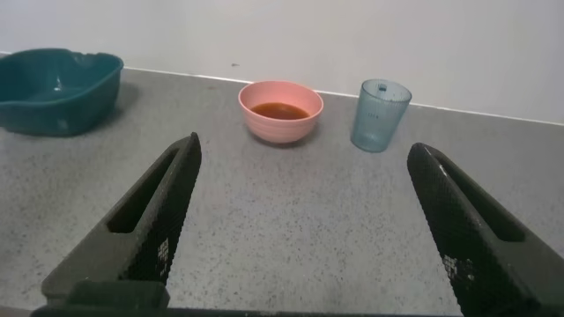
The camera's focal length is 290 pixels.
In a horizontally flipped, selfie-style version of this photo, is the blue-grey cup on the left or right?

left

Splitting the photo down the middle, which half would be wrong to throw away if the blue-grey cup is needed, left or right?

right

